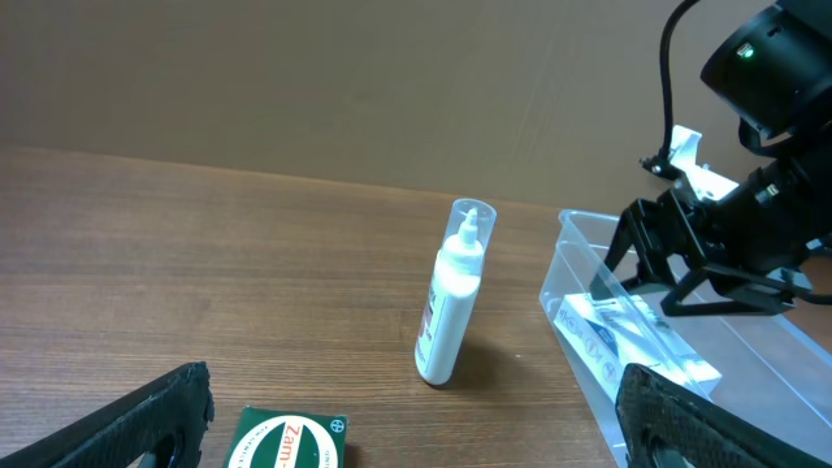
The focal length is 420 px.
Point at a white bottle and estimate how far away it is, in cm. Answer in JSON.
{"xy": [460, 258], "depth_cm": 27.5}
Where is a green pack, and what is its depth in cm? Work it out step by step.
Position in the image: (284, 440)
Opposite edges: (234, 437), (345, 437)
Span in pixels = 345 - 234 = 111 px
Actual span ≈ 5.9 cm
Depth = focal length · actual span / span in pixels = 420 · 5.9 / 111 = 22.3 cm
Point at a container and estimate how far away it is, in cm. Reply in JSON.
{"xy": [772, 364], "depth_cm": 29.9}
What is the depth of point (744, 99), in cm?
24.7
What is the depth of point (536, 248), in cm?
53.7
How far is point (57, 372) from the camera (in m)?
0.264
